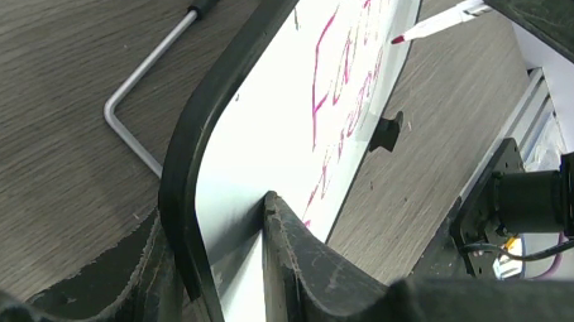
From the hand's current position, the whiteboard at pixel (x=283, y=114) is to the right.
